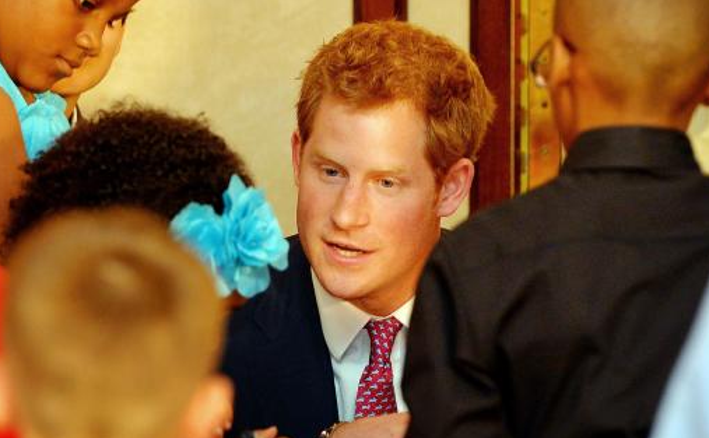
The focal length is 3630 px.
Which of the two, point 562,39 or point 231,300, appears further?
point 231,300

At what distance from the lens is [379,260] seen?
5.95 m

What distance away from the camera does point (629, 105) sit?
4.03 m

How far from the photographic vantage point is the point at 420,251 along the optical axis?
603 cm

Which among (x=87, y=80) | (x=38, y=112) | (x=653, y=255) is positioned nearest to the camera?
(x=653, y=255)

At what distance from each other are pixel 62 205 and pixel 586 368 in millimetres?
1173

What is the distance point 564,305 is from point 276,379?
2.11 m

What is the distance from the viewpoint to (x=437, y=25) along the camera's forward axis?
8.86 m

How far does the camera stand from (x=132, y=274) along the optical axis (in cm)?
283

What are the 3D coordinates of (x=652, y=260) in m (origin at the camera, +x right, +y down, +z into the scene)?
(0.33, 0.05, 3.96)

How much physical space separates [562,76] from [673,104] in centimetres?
15

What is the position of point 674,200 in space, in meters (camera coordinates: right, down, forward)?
(0.35, -0.02, 4.01)

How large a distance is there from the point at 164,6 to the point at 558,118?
14.7ft

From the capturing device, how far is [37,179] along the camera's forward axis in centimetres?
503

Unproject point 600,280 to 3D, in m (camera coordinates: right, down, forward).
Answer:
(0.27, 0.07, 3.96)

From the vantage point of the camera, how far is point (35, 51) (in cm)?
598

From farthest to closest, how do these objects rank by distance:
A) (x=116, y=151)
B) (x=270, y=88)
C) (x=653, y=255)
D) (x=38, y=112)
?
(x=270, y=88)
(x=38, y=112)
(x=116, y=151)
(x=653, y=255)

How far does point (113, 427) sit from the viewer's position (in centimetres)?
277

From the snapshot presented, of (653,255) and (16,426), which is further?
(653,255)

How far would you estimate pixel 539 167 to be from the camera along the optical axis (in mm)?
8935

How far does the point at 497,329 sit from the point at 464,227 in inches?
5.5

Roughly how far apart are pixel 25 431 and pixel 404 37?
3416 millimetres

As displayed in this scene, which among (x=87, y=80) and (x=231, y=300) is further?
(x=87, y=80)
